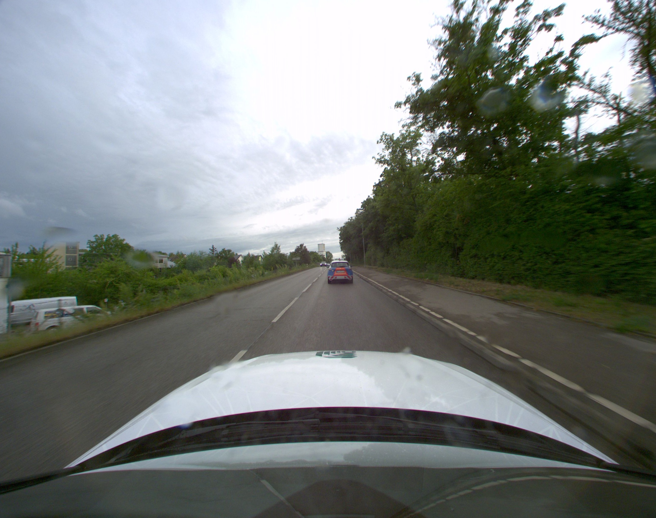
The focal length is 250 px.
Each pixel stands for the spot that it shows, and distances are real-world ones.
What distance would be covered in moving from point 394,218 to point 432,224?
994 cm

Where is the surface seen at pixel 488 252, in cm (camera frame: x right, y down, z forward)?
(674, -23, 1065)

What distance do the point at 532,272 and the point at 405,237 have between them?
62.6ft

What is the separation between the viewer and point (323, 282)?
655 inches

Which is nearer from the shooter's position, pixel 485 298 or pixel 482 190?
pixel 485 298

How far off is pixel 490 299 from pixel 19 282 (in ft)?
81.1

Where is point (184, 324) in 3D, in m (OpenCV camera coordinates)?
(-3.83, 1.71, 6.36)

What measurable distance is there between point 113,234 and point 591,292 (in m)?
86.7

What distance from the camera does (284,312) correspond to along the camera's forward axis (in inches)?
285

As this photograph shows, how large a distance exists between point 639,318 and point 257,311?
27.0 feet

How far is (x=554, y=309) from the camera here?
17.6ft

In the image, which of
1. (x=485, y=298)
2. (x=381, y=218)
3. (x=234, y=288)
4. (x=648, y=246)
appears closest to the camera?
(x=648, y=246)

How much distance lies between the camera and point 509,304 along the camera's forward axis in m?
6.39

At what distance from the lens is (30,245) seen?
27570 millimetres

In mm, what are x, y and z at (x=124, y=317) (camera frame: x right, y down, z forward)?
(-5485, 1551, 6463)

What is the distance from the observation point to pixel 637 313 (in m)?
4.47

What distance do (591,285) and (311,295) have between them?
8.97m

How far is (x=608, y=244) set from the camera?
586cm

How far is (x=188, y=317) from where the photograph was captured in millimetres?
7117

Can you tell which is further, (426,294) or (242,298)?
(242,298)

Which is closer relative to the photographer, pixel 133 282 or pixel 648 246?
pixel 648 246

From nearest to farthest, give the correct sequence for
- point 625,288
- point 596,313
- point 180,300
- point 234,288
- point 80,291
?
1. point 596,313
2. point 625,288
3. point 180,300
4. point 234,288
5. point 80,291

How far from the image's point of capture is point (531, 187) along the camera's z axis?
27.6 ft
